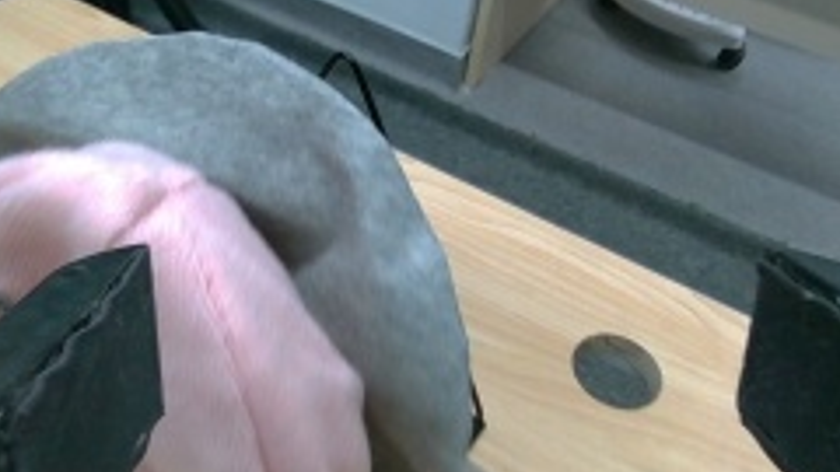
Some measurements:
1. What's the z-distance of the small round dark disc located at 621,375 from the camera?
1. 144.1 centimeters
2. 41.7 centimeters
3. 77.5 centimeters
2
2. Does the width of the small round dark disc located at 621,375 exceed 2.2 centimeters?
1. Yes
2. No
1
